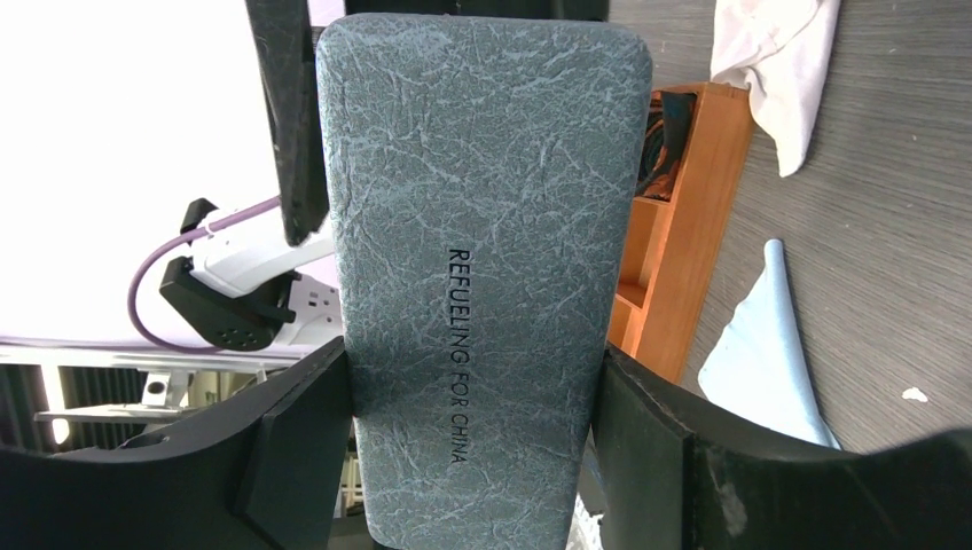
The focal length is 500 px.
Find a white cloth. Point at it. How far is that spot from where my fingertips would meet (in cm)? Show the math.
Where the fingertips would meet: at (469, 341), depth: about 14.9 cm
White cloth: at (774, 33), depth: about 33.7 cm
Forward = object depth - fingertip depth = 33.7 - 14.9 = 18.8 cm
Right of the fingertips: about 20.5 cm
Down from the fingertips: about -18.8 cm
Total distance = sqrt(forward^2 + right^2 + down^2) = sqrt(18.8^2 + 20.5^2 + (-18.8)^2) = 33.6 cm
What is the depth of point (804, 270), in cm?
31.1
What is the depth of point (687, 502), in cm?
7.0
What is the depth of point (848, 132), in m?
0.292
